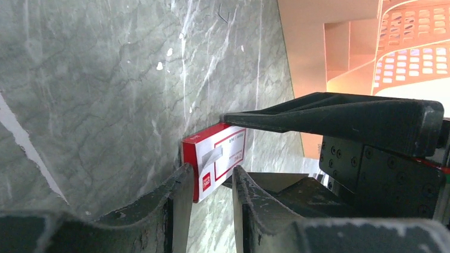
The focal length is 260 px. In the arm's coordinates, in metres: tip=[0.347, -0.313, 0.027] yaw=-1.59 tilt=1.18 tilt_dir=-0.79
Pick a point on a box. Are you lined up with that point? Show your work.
Box: at (212, 148)
Spot straight below the gripper: (200, 166)
Gap right in the image ≈ 0.012 m
Gap up in the image ≈ 0.009 m
Image right, in the arm's axes = (cos(yaw), sin(yaw)) = (cos(-1.59), sin(-1.59)) = (-0.019, -1.000)
Image up, in the arm's axes = (-sin(yaw), cos(yaw)) = (1.000, -0.019)
Move = gap right × image right + gap up × image up = 0.012 × (-0.019, -1.000) + 0.009 × (1.000, -0.019) = (0.009, -0.012) m
Target = tip + move = (0.347, -0.313) + (0.009, -0.012) = (0.356, -0.325) m
Length of the move = √(0.009² + (-0.012)²) = 0.015 m
Lined up (within 0.02 m)? 0.015 < 0.02, so yes
